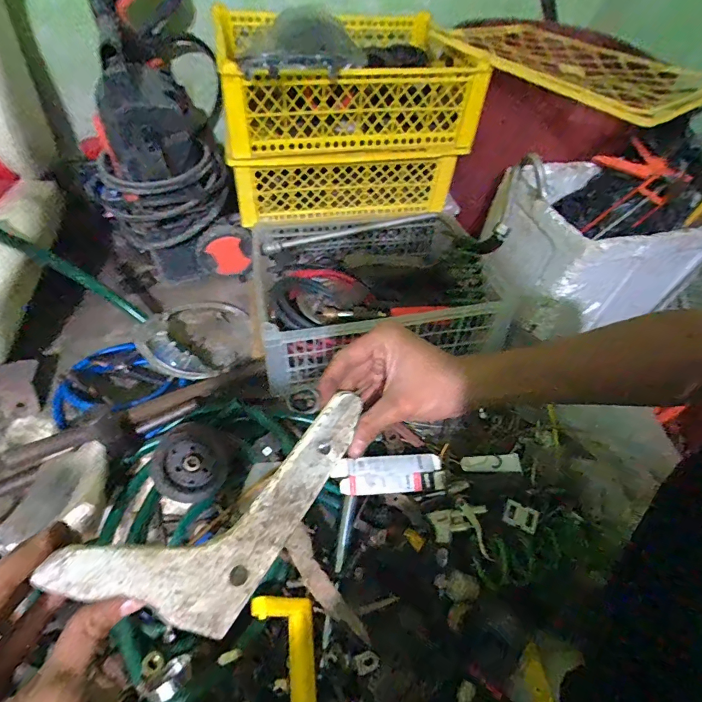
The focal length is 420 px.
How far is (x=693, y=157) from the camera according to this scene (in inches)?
28.82

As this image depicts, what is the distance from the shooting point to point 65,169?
0.857m

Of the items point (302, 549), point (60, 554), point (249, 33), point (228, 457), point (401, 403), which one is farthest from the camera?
point (249, 33)

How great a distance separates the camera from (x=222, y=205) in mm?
883

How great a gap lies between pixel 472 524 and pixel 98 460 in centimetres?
50.7

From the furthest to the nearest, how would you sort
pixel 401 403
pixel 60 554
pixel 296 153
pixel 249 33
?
pixel 249 33, pixel 296 153, pixel 401 403, pixel 60 554

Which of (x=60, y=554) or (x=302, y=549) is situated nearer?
(x=60, y=554)

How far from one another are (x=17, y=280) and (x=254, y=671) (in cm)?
61.4

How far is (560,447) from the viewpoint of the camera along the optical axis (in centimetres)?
66.4

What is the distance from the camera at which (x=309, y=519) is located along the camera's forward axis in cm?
60.4

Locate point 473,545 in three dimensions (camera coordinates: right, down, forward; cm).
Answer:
(15.8, 25.1, 54.4)

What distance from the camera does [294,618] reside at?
18.95 inches

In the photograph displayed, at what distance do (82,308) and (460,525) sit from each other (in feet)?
2.524

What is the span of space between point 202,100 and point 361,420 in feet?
2.918

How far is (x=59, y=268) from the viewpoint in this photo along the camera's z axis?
66.4 cm

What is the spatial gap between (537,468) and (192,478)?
0.515m

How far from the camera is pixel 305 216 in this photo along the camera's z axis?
840mm

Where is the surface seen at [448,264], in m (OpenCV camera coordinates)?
(0.173, -0.154, 0.752)

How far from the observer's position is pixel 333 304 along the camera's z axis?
76.8 centimetres

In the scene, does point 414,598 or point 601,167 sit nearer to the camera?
point 414,598

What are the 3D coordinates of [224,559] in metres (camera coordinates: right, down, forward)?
(-0.072, 0.119, 0.241)

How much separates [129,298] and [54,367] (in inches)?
7.62

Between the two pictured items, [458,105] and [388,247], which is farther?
[388,247]
